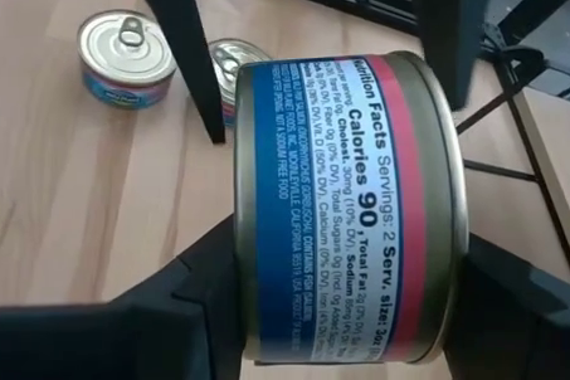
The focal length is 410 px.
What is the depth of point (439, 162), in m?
0.081
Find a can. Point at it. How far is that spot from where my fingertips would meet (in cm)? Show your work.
Where the fingertips would meet: at (344, 225), depth ≈ 10.9 cm
Can: at (351, 227), depth ≈ 7.8 cm
Forward = object depth - fingertip depth = 7.8 - 10.9 = -3.1 cm
Right of the fingertips ≈ -0.2 cm
Down from the fingertips ≈ -0.5 cm
Total distance = √(forward² + right² + down²) = √((-3.1)² + (-0.2)² + (-0.5)²) = 3.1 cm
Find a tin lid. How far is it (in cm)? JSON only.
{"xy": [234, 53], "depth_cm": 40.9}
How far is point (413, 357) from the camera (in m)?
0.093
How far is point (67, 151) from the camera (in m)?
0.333
